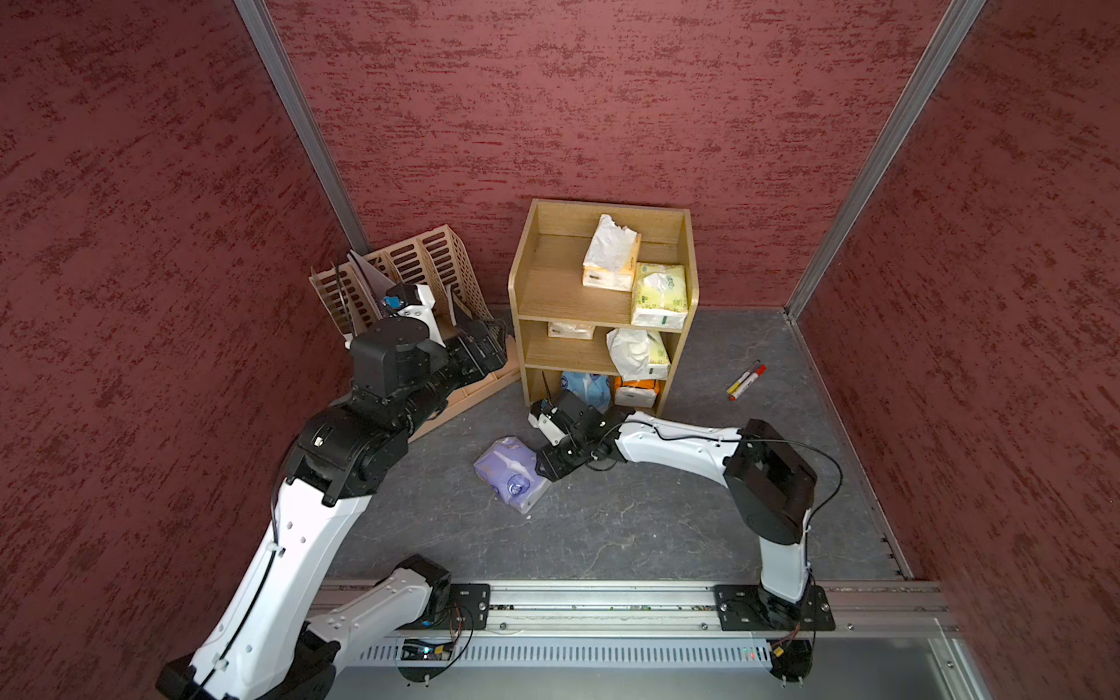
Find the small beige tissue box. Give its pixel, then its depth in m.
(573, 331), 0.907 m
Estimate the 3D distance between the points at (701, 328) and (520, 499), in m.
0.686
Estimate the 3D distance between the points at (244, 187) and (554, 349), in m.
0.626
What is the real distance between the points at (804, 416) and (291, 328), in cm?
115.5
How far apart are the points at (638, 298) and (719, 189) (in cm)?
43.7
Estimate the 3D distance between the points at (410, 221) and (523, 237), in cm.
41.8
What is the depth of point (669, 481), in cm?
91.0
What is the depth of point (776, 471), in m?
0.529
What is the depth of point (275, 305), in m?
0.807
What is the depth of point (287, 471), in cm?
38.5
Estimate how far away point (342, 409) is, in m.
0.429
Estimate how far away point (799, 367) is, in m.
1.119
